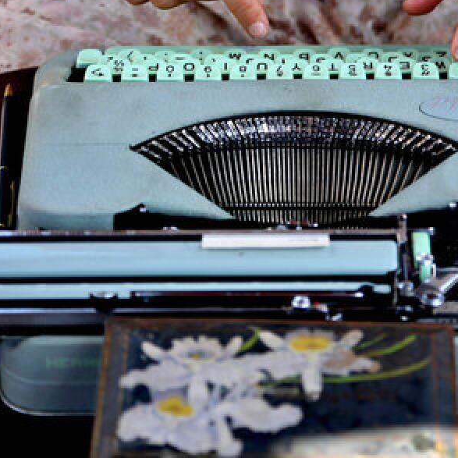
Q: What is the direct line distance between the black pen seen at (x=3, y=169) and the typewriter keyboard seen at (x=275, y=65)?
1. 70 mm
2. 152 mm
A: 2
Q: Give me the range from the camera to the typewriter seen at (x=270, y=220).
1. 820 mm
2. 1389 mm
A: 1
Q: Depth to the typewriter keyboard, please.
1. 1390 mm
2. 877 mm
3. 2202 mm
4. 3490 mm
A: 2
